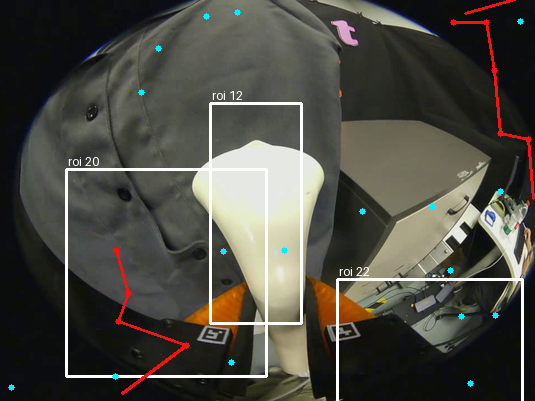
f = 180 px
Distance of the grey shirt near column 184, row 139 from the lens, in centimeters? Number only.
13.6
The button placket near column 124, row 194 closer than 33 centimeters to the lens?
Yes.
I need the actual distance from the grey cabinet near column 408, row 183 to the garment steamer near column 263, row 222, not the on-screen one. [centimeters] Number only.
19.0
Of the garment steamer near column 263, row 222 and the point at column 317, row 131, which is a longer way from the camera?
point at column 317, row 131
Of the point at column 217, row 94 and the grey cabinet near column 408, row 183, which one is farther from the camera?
grey cabinet near column 408, row 183
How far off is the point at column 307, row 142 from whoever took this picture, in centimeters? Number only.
15.9
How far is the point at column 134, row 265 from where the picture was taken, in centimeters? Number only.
17.1
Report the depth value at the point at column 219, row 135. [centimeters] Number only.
14.3
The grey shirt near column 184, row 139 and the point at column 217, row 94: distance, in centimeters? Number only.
5.1
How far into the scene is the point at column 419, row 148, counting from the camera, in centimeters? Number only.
25.0
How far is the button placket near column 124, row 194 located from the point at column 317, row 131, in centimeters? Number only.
19.6
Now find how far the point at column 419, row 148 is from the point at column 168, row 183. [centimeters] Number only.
40.8
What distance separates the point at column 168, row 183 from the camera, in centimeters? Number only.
15.1
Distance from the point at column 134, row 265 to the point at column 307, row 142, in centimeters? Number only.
25.9
